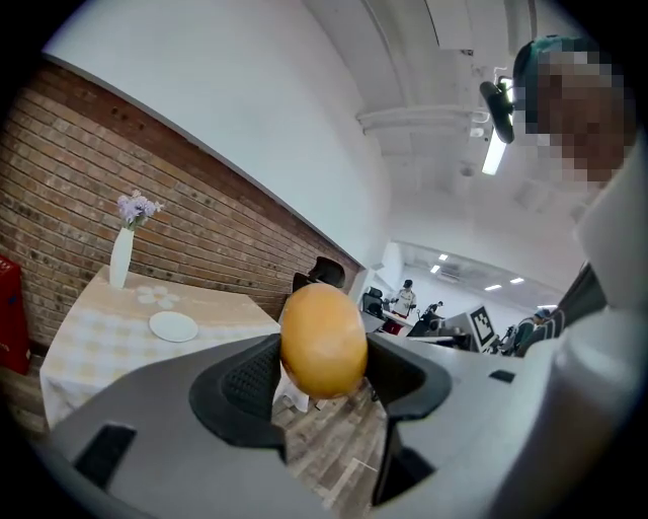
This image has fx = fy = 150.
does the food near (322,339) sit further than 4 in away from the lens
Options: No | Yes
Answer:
No
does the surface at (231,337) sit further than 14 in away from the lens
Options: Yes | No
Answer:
Yes
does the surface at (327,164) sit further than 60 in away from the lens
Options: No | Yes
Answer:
No
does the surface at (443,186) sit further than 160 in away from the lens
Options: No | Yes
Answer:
No
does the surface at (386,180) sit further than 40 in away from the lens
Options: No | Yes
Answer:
Yes
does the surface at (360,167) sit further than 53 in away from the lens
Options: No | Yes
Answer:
Yes
